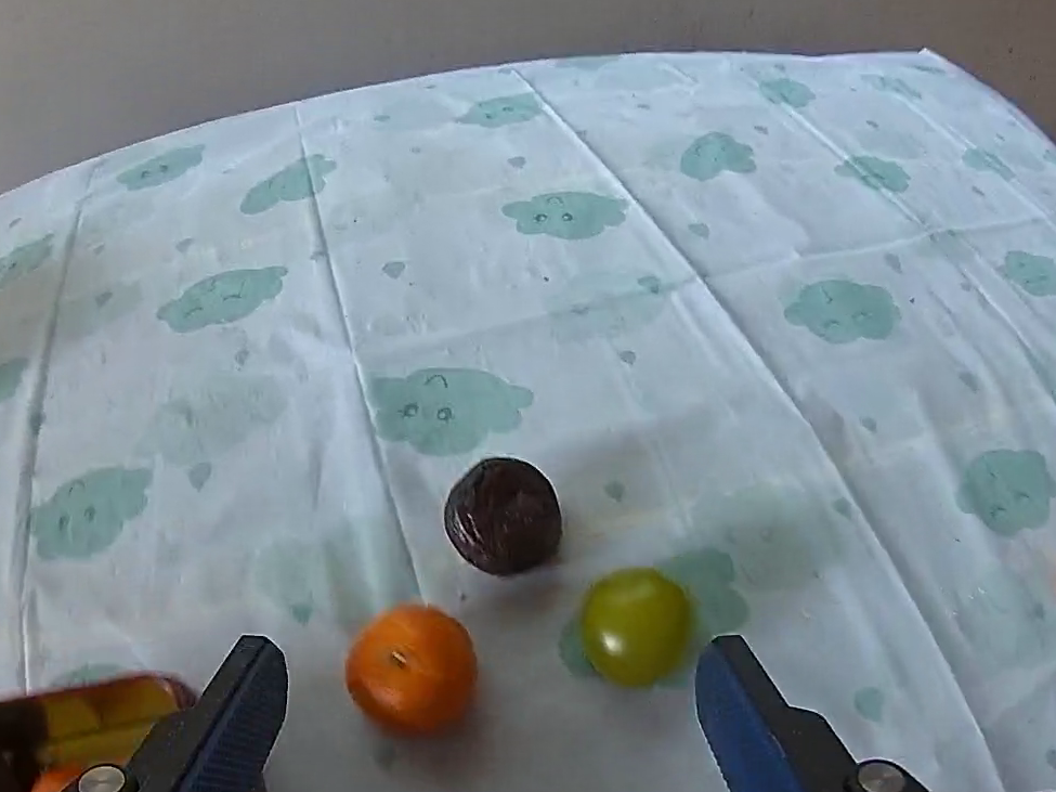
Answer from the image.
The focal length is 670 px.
<question>To switch this shot from landscape to portrait, suppose you rotate it a quarter turn to the left, counterclockwise. Would the green fruit seen at (636, 625) then sit below or above the orange seen at (412, 669)?</question>
<answer>Above.</answer>
<question>Trimming the picture strip by strip from its top, does the dark wrinkled fruit seen at (504, 517) survive longer than the orange seen at (412, 669)?</question>
<answer>No.</answer>
<question>If the camera were pointing due south, would the orange seen at (412, 669) be east or west of the green fruit seen at (636, 625)?</question>
<answer>East.</answer>
